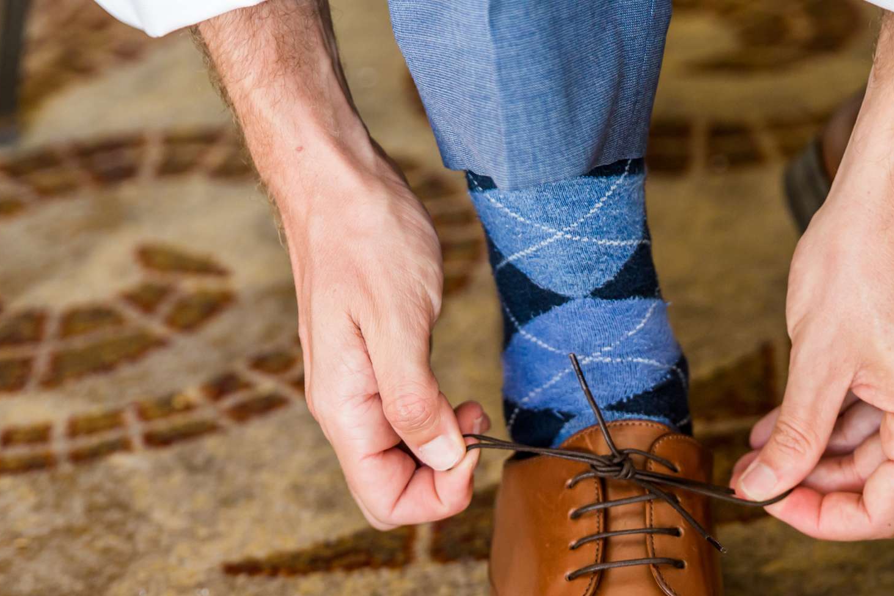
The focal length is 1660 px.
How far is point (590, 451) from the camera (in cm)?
67.7
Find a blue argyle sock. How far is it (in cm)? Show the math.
Position in the image: (580, 304)
Edge pixels: (557, 181), (610, 418)
Span in pixels = √((610 − 557)² + (418 − 181)²) = 243 px
Actual span ≈ 10.2 cm
Depth = focal length × actual span ÷ span in pixels = 1660 × 10.2 ÷ 243 = 69.7 cm
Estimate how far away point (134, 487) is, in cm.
83.1
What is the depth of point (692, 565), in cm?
66.5
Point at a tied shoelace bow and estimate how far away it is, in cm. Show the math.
Position in the image: (626, 474)
Edge pixels: (464, 436), (723, 544)
Span in pixels = √((723 − 464)² + (544 − 436)²) = 281 px
Actual span ≈ 11.2 cm
Depth = focal length × actual span ÷ span in pixels = 1660 × 11.2 ÷ 281 = 66.2 cm
